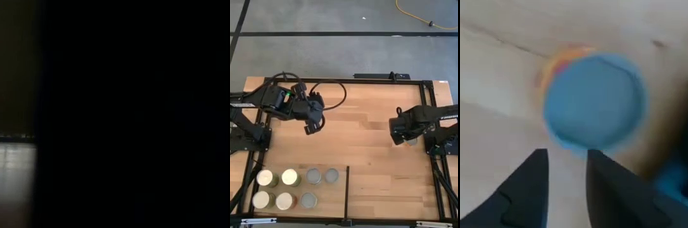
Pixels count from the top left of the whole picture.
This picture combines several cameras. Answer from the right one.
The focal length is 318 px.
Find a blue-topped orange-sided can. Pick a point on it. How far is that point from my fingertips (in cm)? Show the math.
Where the fingertips would meet: pixel (571, 159), depth ≈ 10.9 cm
Blue-topped orange-sided can: pixel (594, 99), depth ≈ 19.2 cm
Ahead = object depth - fingertip depth = 19.2 - 10.9 = 8.3 cm
Right of the fingertips ≈ 2.2 cm
Down from the fingertips ≈ -2.2 cm
Straight-line distance = √(ahead² + right² + down²) = √(8.3² + 2.2² + (-2.2)²) = 8.9 cm
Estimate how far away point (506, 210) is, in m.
0.062
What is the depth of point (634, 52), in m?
0.217
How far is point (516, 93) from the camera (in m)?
0.215
